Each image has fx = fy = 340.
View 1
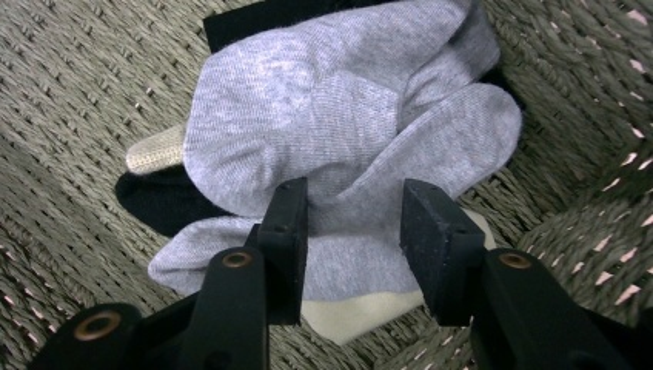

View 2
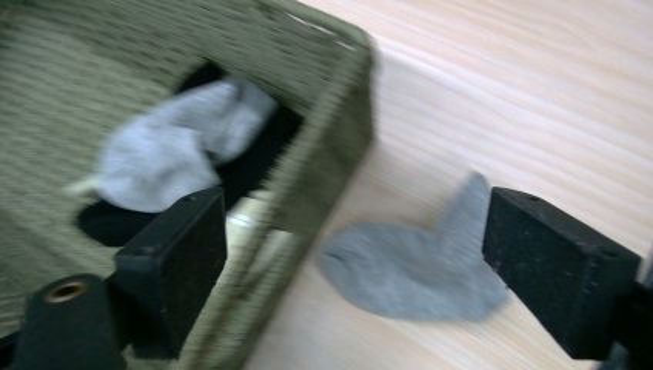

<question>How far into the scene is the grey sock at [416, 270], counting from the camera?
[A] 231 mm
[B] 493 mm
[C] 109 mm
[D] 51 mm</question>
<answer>[A]</answer>
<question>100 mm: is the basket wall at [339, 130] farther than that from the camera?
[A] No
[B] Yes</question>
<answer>[B]</answer>
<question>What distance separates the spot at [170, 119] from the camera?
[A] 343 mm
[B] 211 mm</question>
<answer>[B]</answer>
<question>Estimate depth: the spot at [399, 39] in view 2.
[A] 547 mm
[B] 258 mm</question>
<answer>[B]</answer>
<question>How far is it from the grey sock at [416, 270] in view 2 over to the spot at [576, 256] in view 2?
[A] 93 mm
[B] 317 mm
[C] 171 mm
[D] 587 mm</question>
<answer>[C]</answer>
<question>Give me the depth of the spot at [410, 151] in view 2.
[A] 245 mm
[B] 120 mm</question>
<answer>[A]</answer>
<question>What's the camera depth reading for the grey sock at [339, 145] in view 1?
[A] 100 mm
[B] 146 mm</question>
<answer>[A]</answer>
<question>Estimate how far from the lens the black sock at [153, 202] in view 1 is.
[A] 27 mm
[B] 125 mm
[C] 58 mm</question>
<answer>[B]</answer>
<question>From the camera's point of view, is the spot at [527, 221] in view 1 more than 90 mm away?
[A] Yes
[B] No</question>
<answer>[A]</answer>
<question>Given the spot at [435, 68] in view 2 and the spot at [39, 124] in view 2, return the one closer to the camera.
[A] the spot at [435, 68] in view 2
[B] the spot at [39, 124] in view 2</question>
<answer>[A]</answer>
